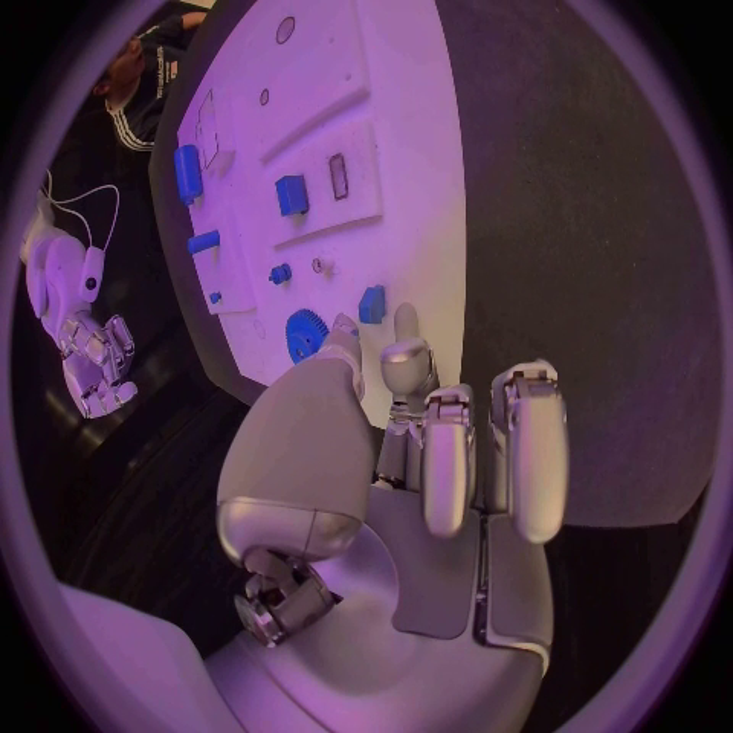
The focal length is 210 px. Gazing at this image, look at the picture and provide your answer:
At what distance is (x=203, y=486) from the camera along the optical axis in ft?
1.586

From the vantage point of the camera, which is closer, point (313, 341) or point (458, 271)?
point (458, 271)

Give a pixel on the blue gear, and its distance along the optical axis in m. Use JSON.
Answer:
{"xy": [304, 330], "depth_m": 0.196}

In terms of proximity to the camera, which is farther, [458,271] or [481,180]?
[458,271]

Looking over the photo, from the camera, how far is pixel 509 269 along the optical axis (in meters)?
0.108

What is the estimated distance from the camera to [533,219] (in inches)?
3.45

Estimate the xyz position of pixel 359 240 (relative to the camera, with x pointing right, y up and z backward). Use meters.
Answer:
(-0.008, 0.075, -0.145)

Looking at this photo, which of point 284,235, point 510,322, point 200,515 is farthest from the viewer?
point 200,515

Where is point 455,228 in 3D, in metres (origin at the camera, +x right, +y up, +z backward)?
(0.053, 0.068, -0.112)

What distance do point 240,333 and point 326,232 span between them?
231 millimetres

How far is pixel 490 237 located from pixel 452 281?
34 millimetres

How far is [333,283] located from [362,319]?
0.051 m

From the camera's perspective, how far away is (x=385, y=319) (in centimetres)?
16.5

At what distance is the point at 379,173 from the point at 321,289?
0.096 m

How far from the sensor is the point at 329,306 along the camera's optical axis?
187mm

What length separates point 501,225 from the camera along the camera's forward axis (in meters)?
0.099

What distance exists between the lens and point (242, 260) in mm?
214

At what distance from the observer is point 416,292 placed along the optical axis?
0.144 metres
